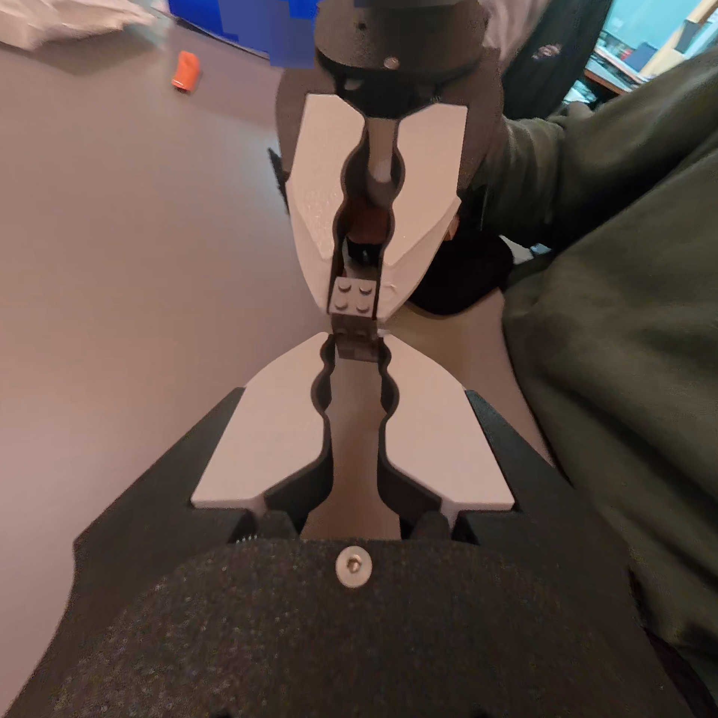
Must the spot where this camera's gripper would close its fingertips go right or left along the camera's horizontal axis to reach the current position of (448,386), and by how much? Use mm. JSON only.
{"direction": "right", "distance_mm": 30}

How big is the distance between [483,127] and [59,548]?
0.245 m

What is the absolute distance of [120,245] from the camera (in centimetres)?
20.8

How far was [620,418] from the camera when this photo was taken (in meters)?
0.197

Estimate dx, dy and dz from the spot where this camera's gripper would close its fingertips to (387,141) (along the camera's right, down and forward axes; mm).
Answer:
(15, -99, 5)

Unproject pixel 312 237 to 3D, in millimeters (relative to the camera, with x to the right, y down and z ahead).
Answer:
(-18, -46, 115)

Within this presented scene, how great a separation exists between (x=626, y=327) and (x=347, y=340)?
21.6 centimetres

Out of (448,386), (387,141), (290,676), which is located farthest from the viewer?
(387,141)

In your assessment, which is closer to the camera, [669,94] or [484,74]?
[484,74]

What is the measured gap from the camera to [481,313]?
0.303 meters

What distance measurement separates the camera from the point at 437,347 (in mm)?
259

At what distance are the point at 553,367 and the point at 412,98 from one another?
0.205m

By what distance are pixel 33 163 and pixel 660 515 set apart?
48.1cm

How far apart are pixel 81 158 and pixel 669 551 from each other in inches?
19.33

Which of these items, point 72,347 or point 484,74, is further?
point 72,347

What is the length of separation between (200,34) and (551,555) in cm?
67.2

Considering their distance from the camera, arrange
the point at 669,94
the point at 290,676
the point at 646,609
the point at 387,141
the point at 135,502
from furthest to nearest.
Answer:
1. the point at 669,94
2. the point at 646,609
3. the point at 387,141
4. the point at 135,502
5. the point at 290,676

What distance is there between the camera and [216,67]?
1.260 ft

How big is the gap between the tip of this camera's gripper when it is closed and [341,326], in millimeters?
29

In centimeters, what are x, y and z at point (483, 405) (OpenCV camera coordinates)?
(3.7, 1.4, 8.9)

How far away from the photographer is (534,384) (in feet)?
0.826

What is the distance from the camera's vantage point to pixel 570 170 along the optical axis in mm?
291

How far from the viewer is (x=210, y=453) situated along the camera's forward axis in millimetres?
72

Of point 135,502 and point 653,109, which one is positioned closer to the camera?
point 135,502

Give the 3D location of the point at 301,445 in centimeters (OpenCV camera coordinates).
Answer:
(-1.4, 2.1, 7.5)

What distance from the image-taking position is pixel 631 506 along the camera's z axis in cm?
18.9

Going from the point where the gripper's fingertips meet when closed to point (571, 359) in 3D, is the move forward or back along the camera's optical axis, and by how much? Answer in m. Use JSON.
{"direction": "forward", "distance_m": 0.082}
